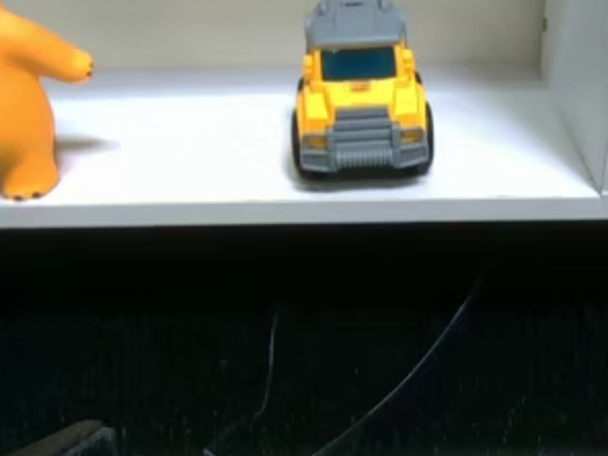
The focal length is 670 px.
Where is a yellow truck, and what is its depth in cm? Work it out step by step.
Position in the image: (364, 126)
Endpoints: (298, 85), (419, 80)
Apparent size = sqrt((419 - 298)**2 + (85 - 80)**2) = 121 px
Physical size ~ 5.3 cm
Depth = focal length * physical size / apparent size = 670 * 5.3 / 121 = 29.3 cm
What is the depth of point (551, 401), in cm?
32.1
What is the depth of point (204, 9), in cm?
43.8
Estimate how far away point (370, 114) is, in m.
0.282
